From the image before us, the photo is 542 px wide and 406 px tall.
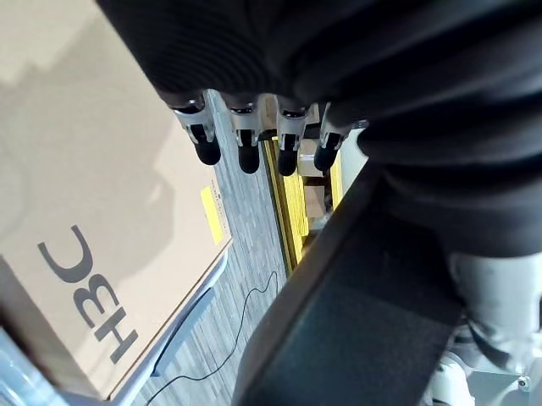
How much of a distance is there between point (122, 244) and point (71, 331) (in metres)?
0.09

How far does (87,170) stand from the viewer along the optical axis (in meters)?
0.24

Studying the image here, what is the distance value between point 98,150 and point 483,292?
29.5 centimetres

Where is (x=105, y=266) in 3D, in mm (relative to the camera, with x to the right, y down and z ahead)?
(-166, 47, 260)

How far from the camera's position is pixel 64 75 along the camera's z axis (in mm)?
214

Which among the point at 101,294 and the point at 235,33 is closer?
the point at 235,33

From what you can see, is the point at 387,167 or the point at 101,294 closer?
the point at 387,167

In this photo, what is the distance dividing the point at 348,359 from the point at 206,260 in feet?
1.08

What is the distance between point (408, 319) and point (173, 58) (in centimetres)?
11.9

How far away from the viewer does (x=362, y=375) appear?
119mm

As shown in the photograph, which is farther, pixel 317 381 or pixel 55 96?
pixel 55 96

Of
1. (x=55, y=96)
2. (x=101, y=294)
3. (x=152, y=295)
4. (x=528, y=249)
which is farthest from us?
(x=152, y=295)

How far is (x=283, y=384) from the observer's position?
12.2 centimetres

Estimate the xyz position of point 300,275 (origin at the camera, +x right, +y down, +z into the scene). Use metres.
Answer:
(0.012, 0.028, 0.128)

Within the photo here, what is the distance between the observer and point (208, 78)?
84 millimetres

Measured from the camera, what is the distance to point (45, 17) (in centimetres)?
19.9

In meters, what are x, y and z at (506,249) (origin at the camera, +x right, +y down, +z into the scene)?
(0.071, 0.010, 0.081)

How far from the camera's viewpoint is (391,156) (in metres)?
0.08

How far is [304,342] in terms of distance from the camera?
126 millimetres

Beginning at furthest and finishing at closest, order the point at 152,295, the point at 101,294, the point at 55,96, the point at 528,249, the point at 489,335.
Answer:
the point at 152,295 → the point at 101,294 → the point at 55,96 → the point at 489,335 → the point at 528,249

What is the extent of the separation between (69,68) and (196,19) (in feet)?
0.75

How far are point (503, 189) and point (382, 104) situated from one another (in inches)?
1.59

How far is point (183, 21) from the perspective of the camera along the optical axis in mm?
65
